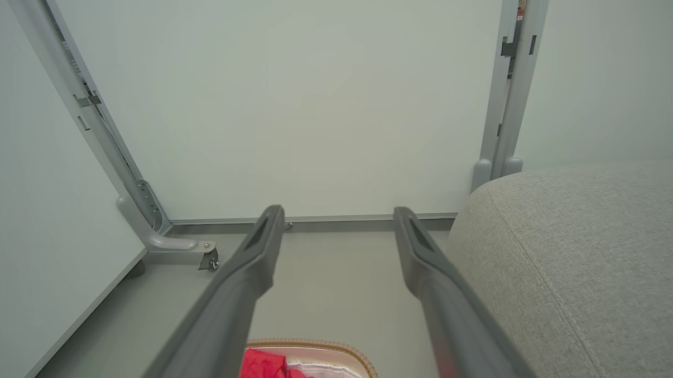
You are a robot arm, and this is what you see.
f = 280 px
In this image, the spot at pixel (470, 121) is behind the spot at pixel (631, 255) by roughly 406 mm.
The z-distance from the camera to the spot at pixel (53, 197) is 550 mm.
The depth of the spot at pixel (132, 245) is 731 mm.
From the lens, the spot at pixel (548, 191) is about 353 mm away.
